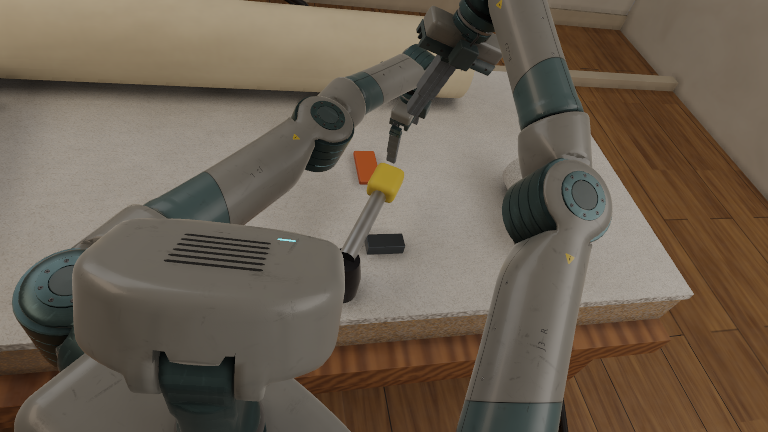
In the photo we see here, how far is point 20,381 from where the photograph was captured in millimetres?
980

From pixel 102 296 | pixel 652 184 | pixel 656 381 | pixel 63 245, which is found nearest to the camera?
pixel 102 296

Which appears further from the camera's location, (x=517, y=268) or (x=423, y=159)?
(x=423, y=159)

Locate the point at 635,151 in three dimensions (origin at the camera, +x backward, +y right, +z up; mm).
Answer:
(-2960, 1494, 383)

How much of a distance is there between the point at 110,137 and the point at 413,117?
77.4 centimetres

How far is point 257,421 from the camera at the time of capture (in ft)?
1.214

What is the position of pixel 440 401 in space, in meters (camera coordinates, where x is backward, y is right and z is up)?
(-1.755, 0.199, -0.653)

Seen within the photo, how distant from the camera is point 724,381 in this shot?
203.0 centimetres

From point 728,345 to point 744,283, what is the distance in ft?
1.430

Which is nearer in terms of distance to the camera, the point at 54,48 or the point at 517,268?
the point at 517,268

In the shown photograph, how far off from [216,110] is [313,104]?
2.376 ft

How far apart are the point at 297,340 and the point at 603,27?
14.411ft

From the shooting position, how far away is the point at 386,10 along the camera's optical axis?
3505 mm

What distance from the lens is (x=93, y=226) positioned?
3.581 ft

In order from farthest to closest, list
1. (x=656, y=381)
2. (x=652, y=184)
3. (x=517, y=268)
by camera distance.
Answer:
(x=652, y=184) > (x=656, y=381) > (x=517, y=268)

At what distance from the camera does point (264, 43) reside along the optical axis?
4.355ft

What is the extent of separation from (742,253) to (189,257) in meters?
2.997

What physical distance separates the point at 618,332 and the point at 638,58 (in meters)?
3.129

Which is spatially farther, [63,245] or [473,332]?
[473,332]

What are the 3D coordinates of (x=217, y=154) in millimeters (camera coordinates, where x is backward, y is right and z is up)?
(-1298, -434, 160)

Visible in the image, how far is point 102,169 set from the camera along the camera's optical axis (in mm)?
1197

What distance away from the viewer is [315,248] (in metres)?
0.322

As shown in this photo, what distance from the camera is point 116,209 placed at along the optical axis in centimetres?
113.1
